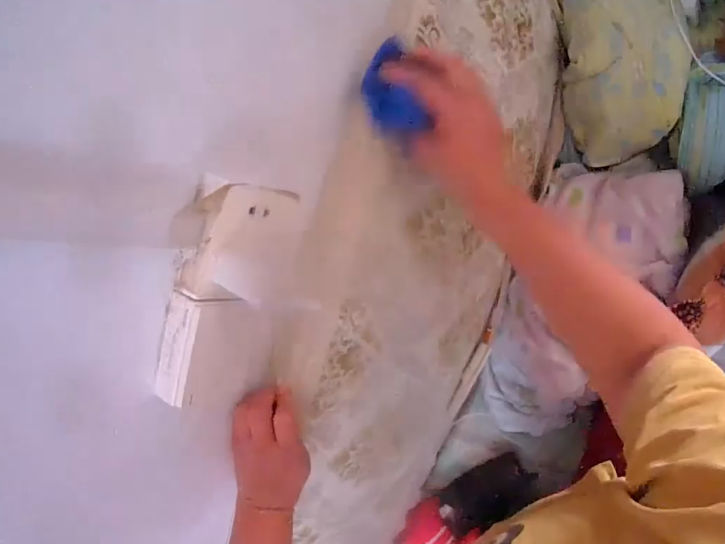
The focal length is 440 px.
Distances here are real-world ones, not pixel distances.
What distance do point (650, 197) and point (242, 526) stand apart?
2.652 feet

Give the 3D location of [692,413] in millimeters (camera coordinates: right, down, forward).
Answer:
(204, 86, 202)

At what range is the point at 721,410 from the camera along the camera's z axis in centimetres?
19.0

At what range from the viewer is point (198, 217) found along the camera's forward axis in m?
0.281

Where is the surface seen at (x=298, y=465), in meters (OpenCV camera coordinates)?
(-0.069, 0.205, 0.428)

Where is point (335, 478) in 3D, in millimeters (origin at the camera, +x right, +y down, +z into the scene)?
(-37, 274, 534)

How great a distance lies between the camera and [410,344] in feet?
1.786

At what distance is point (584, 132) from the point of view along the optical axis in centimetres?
68.1

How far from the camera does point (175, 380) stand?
0.303 meters

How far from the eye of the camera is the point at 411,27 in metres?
0.386

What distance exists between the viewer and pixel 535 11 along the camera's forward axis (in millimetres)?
506

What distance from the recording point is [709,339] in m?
0.499

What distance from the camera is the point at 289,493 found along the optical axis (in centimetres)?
41.9
